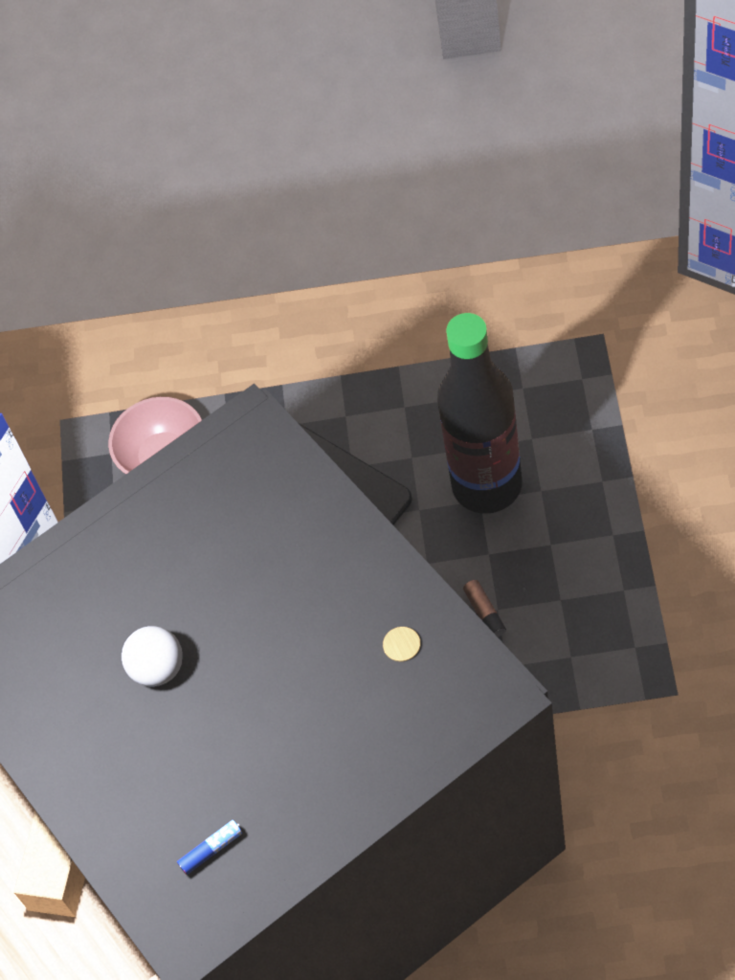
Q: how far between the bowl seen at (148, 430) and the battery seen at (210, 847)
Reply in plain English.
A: About 0.58 meters apart.
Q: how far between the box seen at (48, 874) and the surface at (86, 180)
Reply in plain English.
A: About 1.84 meters apart.
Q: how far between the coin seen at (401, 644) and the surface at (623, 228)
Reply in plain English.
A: About 1.67 meters apart.
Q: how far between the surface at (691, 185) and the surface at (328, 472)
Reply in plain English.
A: About 0.37 meters apart.
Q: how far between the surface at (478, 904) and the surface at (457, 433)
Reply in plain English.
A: About 0.36 meters apart.
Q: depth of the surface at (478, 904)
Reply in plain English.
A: That's 1.53 meters.
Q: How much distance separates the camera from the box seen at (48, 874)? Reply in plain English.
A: Close to 1.41 meters.
